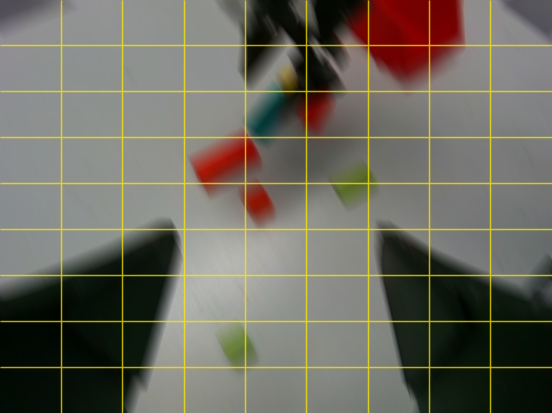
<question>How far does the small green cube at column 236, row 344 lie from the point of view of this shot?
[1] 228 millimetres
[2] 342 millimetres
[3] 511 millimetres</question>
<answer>[2] 342 millimetres</answer>
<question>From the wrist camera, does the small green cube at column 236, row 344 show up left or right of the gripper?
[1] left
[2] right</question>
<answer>[1] left</answer>
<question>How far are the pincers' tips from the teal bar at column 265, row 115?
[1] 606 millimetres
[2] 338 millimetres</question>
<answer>[2] 338 millimetres</answer>
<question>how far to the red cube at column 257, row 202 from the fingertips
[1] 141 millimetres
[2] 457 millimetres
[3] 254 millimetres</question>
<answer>[3] 254 millimetres</answer>
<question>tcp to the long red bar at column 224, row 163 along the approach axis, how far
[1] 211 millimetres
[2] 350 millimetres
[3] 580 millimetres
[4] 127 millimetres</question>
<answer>[1] 211 millimetres</answer>
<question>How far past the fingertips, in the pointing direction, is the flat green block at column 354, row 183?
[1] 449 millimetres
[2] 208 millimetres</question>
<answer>[2] 208 millimetres</answer>
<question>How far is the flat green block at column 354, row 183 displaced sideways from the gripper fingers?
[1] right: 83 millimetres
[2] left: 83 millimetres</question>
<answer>[1] right: 83 millimetres</answer>
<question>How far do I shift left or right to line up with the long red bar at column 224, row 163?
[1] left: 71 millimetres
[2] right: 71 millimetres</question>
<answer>[1] left: 71 millimetres</answer>
